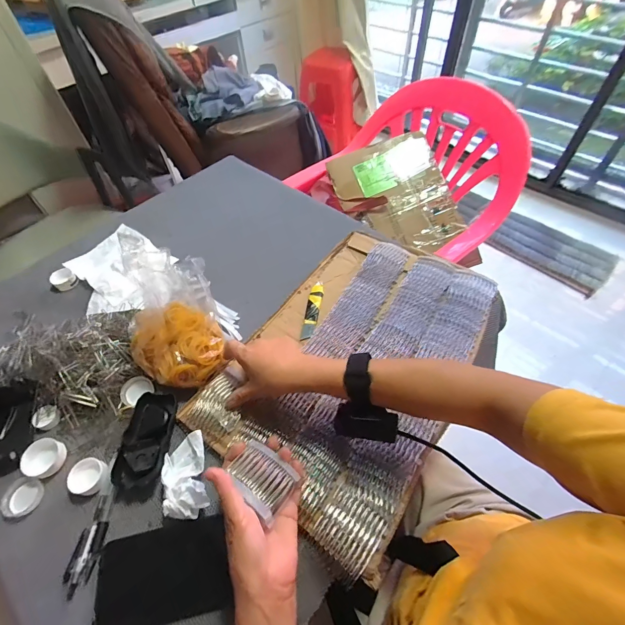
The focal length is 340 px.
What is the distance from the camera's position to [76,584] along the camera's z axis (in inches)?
13.73

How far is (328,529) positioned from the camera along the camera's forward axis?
1.178 ft

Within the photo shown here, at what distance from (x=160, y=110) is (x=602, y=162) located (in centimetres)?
188.2

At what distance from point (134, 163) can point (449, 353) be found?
1.327 m

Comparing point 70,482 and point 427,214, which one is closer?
point 70,482

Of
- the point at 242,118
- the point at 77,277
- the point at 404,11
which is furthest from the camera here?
the point at 404,11

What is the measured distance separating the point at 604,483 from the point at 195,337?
0.435 m

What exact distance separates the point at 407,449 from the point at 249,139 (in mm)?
1153

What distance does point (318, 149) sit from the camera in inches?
52.13

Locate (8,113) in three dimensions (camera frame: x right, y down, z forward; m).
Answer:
(-1.101, -0.722, 1.220)

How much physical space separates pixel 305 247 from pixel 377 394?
461 millimetres

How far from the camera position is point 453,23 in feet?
5.426

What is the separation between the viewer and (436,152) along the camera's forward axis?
37.69 inches

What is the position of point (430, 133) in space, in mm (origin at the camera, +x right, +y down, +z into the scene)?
(334, -506, 955)

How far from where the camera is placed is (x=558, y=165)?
5.810 feet

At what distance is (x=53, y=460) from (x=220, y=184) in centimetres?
59.4

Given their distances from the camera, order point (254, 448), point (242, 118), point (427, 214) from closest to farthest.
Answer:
point (254, 448)
point (427, 214)
point (242, 118)

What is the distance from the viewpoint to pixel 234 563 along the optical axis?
28.4 cm

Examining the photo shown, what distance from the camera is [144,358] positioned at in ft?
1.477

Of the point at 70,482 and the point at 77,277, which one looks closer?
the point at 70,482

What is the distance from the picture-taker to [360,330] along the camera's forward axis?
500mm

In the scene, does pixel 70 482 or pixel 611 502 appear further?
pixel 70 482

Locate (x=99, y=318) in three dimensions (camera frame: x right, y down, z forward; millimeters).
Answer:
(-320, 9, 507)
